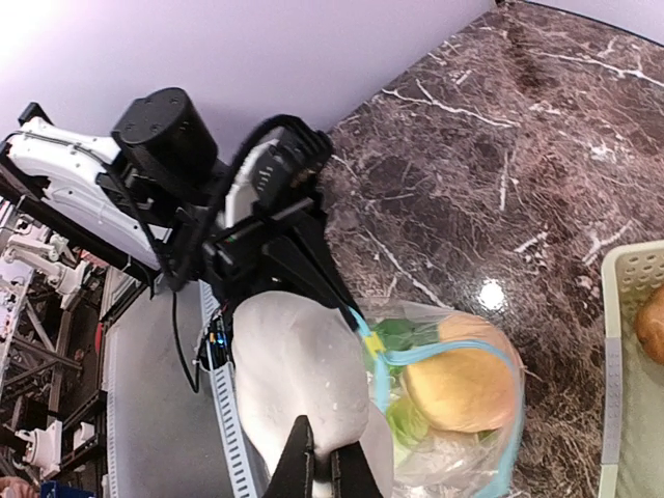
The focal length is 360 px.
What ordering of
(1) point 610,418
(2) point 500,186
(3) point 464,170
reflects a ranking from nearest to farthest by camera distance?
(1) point 610,418 → (2) point 500,186 → (3) point 464,170

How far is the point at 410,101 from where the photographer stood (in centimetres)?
53.7

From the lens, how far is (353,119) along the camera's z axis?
0.60 meters

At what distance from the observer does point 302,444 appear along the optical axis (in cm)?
7.5

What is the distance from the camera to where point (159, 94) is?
0.756 feet

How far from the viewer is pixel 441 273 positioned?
0.36m

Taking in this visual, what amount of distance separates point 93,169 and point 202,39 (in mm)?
341

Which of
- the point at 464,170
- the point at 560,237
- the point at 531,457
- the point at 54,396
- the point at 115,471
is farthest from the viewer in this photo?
the point at 54,396

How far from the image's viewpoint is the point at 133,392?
23.59 inches

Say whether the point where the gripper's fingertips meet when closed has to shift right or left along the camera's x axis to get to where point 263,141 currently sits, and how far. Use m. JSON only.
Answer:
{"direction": "left", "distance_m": 0.032}

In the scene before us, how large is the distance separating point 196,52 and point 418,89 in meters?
0.38

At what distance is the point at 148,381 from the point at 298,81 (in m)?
0.62

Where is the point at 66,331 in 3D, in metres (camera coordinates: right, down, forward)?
(-2.693, 0.863, 3.021)

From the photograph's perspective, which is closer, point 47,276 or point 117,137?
point 117,137

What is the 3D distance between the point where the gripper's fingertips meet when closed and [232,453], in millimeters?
386

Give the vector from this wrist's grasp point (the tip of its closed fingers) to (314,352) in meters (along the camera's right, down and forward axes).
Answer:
(-0.002, -0.026, -0.005)

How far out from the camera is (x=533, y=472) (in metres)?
0.21

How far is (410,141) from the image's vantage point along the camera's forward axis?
0.49 m

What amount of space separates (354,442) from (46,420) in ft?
11.56

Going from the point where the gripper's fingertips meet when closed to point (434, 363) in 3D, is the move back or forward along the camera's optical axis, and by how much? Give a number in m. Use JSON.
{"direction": "forward", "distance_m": 0.097}

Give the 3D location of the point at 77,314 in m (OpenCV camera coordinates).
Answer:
(-2.839, 0.756, 3.408)

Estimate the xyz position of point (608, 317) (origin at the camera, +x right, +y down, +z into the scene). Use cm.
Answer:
(18.6, 4.4, 17.6)

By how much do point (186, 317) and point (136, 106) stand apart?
45.2 cm

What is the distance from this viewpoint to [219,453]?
40.9cm

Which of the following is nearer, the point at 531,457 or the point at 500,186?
the point at 531,457

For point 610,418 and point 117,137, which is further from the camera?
point 117,137

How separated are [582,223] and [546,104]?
18.8cm
